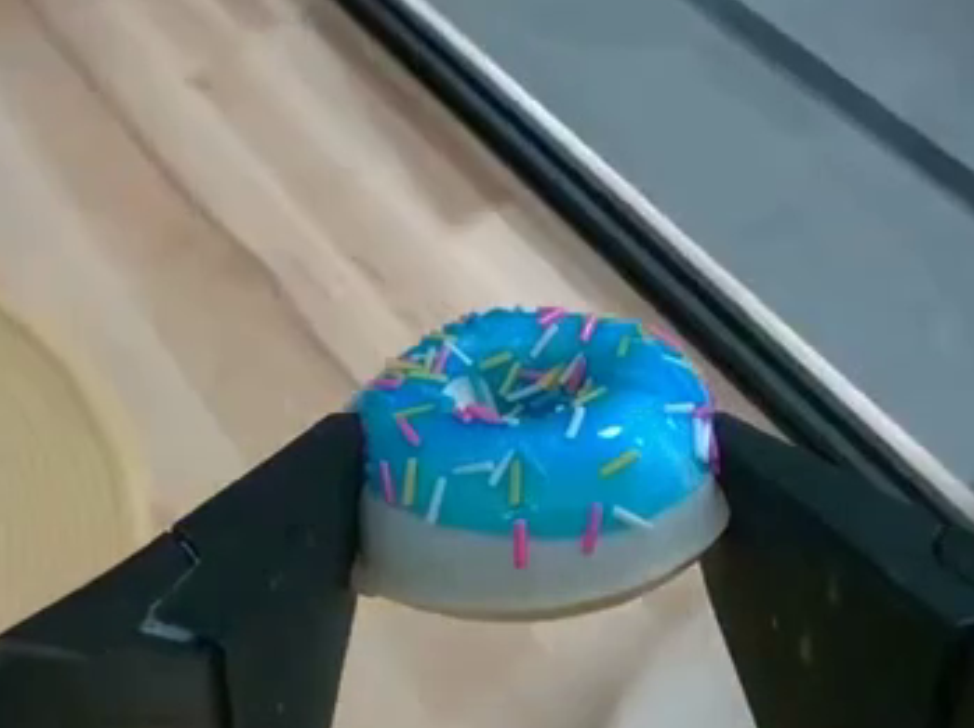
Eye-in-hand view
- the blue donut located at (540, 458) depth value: 8.7 centimeters.
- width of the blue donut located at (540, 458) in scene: 3.6 centimeters.
